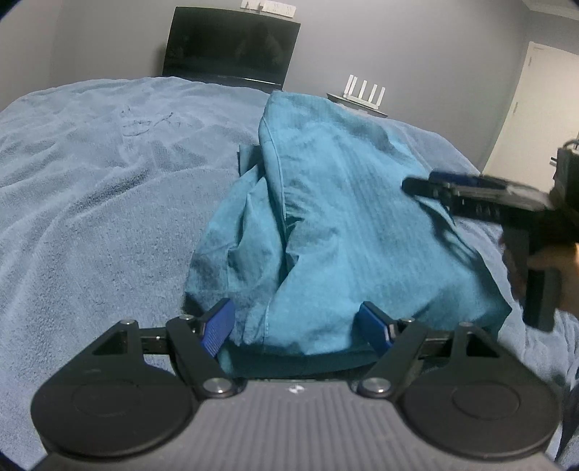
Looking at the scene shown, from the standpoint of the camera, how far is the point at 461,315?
18.1cm

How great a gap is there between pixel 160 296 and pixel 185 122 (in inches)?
15.94

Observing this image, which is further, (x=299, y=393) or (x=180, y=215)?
(x=180, y=215)

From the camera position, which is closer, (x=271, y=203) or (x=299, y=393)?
(x=299, y=393)

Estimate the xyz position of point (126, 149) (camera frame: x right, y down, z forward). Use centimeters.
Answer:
(-25.0, -14.6, 32.6)

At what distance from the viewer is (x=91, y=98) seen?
494mm

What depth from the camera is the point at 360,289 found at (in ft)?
0.566

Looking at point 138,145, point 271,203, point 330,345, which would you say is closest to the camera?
point 330,345

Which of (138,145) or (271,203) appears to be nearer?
(271,203)

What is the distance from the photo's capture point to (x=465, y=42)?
149.7 cm

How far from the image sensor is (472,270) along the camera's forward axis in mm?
203

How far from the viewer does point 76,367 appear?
0.177ft

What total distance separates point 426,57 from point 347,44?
26.84 inches

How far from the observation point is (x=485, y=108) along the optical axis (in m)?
1.898

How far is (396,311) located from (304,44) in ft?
6.467

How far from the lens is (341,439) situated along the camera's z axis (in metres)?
0.045

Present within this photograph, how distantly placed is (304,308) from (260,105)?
2.479 ft

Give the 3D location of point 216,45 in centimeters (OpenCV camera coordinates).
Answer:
(-49.9, -125.4, 129.3)

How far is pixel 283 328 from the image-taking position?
14.1cm

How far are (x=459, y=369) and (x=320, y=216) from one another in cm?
15.5

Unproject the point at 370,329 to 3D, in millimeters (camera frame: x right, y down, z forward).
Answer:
(37, 41, 134)

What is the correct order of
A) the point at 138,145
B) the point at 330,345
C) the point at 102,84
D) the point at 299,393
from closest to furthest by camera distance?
the point at 299,393 < the point at 330,345 < the point at 138,145 < the point at 102,84

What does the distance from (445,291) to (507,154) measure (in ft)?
9.138
